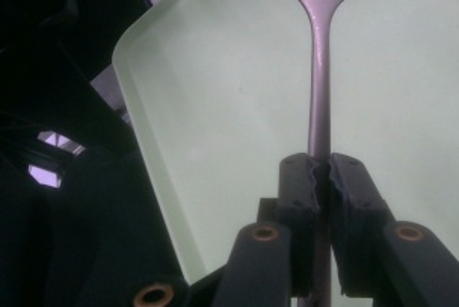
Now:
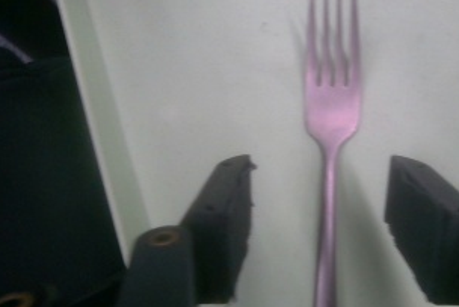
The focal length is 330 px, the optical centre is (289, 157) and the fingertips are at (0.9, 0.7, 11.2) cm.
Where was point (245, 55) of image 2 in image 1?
[232, 108]
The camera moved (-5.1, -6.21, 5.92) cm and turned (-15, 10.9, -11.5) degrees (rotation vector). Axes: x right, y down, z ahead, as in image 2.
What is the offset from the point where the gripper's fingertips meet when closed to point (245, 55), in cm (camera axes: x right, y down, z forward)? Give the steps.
Match in image 1: (232, 108)
Lens distortion: small
Corrected for the turn = (232, 108) rotated by (15, -10.9, 11.5) degrees = (179, -10)
Parallax in x = 179 - 245 = -66 px
Pixels from centre = 179 - 289 = -110 px
Depth = (focal length · move right - pixels from centre · move ahead) / parallax = (330 · (-5.1) - (-110) · 5.92) / (-66) = (-1683 - (-651.2)) / (-66) = -1031.8 / (-66) = 15.6 cm
Right of the camera = (x - centre x) · depth / focal length = (245 - 289) · 15.6 / 330 = -2.1 cm
Down from the camera = (y - centre y) · depth / focal length = (55 - 157) · 15.6 / 330 = -4.8 cm
Offset = (right, down, depth) - fingertips = (-2.1, -4.8, 15.6) - (0.9, 0.7, 11.2) = (-3.0, -5.5, 4.4) cm
If I closed now, would that point be between the fingertips? no
